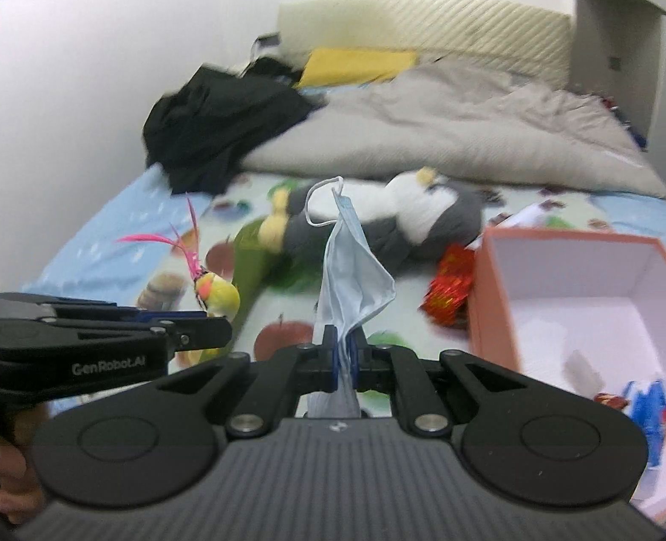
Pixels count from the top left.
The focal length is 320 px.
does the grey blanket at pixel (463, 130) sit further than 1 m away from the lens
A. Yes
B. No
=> B. No
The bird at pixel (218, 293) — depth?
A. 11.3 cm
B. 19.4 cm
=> B. 19.4 cm
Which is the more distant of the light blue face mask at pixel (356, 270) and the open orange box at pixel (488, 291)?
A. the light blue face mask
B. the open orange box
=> B. the open orange box
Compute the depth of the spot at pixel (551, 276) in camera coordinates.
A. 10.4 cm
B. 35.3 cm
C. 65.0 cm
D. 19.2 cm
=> B. 35.3 cm
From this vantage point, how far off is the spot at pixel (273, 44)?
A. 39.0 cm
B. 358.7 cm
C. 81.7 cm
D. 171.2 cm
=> D. 171.2 cm
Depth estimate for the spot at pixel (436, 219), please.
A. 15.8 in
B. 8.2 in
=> A. 15.8 in
